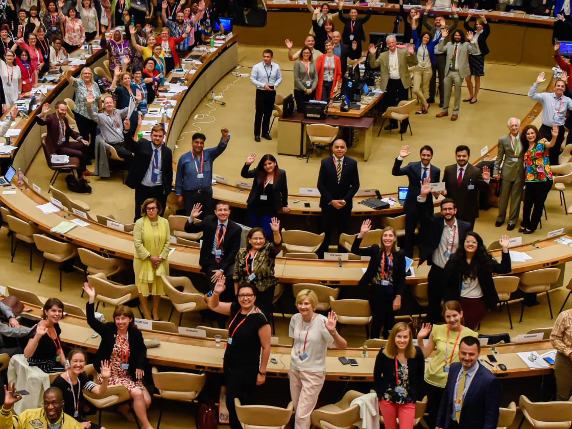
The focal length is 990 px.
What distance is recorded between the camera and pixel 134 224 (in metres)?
9.76

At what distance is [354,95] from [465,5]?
6188mm

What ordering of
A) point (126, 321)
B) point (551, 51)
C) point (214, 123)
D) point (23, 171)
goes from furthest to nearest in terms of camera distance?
point (551, 51), point (214, 123), point (23, 171), point (126, 321)

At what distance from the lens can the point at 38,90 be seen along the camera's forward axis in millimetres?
14837

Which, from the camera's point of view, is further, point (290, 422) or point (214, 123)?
point (214, 123)

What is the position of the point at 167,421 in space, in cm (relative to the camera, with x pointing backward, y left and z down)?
(-862, 104, 182)

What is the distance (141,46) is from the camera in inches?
608

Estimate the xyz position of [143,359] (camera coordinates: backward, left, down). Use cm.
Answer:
(-796, 115, 118)

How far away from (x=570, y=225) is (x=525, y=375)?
15.8 feet

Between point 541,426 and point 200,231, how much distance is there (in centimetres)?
469

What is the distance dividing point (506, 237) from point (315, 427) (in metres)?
2.65

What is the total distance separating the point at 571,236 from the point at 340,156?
2745mm

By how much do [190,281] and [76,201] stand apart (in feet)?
11.2

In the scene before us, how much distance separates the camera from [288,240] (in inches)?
429

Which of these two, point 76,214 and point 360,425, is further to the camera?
point 76,214

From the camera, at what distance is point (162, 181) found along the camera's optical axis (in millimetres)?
11462

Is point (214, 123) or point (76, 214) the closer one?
point (76, 214)

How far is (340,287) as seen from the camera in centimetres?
1005

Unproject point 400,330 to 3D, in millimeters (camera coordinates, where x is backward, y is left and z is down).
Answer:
(-7274, -825, 840)

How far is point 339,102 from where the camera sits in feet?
49.1

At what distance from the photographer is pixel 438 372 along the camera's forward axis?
790 cm

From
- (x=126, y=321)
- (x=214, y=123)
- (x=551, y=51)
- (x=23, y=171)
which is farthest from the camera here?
(x=551, y=51)

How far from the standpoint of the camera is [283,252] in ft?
34.5
